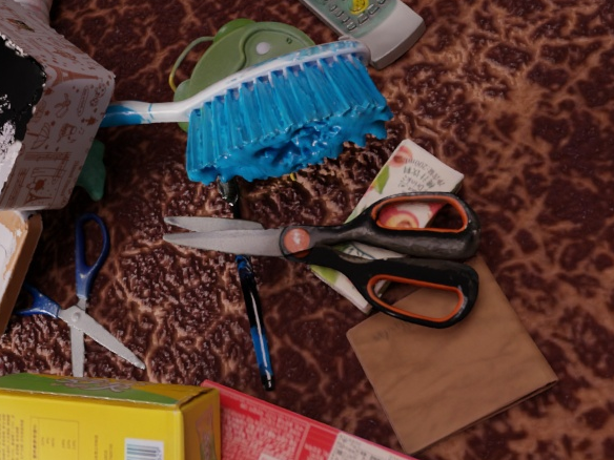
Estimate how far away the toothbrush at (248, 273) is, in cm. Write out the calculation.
Edge pixels: (227, 180), (272, 390)
Actual size across the line of sight ≈ 16.9 cm
Size in pixels = √((272 - 227)² + (390 - 180)²) = 215 px
Focal length ≈ 960 px
Distance from the camera = focal length × actual size / size in pixels = 960 × 16.9 / 215 = 75.5 cm
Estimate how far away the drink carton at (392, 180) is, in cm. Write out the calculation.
Edge pixels: (434, 156), (336, 292)
Actual size across the line of sight ≈ 12.4 cm
Size in pixels = √((434 - 336)² + (292 - 156)²) = 168 px
Distance from the camera = focal length × actual size / size in pixels = 960 × 12.4 / 168 = 70.9 cm
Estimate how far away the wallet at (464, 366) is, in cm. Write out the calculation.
Edge pixels: (376, 397), (518, 317)
Actual size across the line of sight ≈ 11.4 cm
Size in pixels = √((518 - 376)² + (397 - 317)²) = 163 px
Distance from the camera = focal length × actual size / size in pixels = 960 × 11.4 / 163 = 67.1 cm
